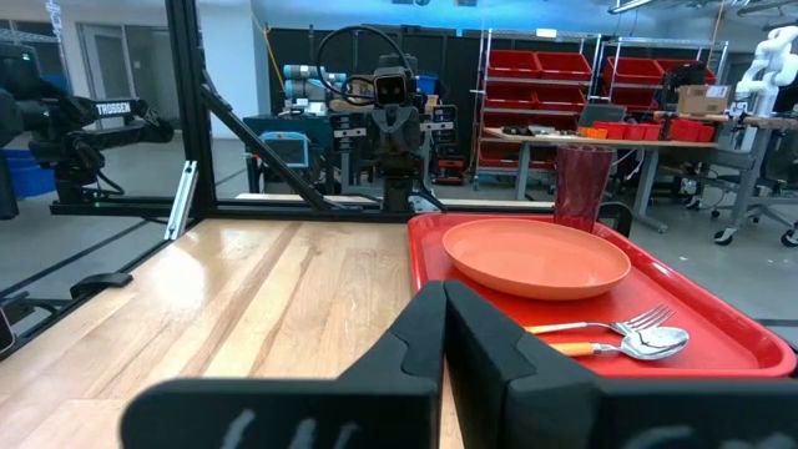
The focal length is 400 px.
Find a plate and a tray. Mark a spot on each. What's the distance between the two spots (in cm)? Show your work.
Plate: pixel (536, 255), depth: about 60.8 cm
Tray: pixel (735, 337), depth: about 41.2 cm
Difference in the image plane: about 15.7 cm
Depth difference = 60.8 - 41.2 = 19.6 cm
Straight-line distance = sqrt(difference in the image plane^2 + depth difference^2) = sqrt(15.7^2 + 19.6^2) = 25.1 cm
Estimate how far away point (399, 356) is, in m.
0.065
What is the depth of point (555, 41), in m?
4.050
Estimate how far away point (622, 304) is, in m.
0.474
